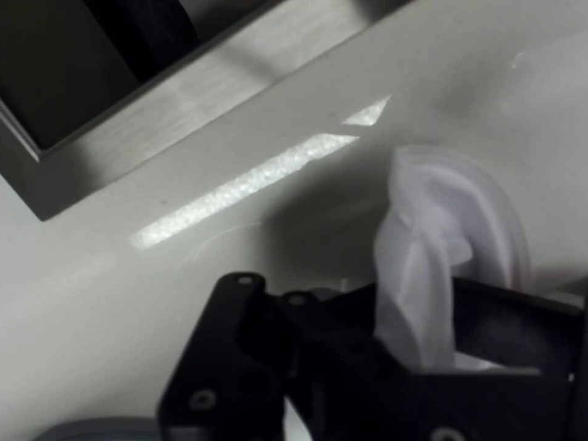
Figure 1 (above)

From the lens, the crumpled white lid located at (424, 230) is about 13.6 cm away.
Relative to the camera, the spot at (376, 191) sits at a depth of 13.4 cm.
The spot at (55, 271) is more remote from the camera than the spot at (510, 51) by 6.5 cm.
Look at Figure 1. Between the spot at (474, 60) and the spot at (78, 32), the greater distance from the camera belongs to the spot at (78, 32).
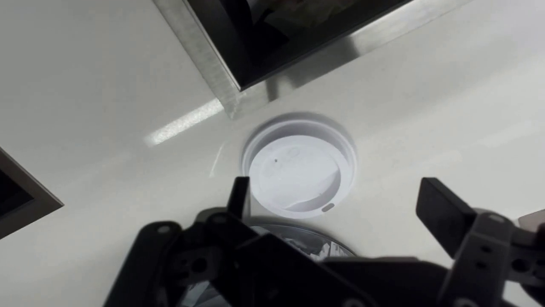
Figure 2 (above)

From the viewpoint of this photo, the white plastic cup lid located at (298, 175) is 25.1 cm away.
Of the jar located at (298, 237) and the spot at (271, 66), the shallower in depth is the spot at (271, 66).
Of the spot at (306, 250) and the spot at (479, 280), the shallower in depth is the spot at (479, 280).
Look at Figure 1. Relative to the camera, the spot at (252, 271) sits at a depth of 15.5 cm.
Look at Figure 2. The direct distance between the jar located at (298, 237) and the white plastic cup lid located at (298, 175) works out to 5.4 cm.
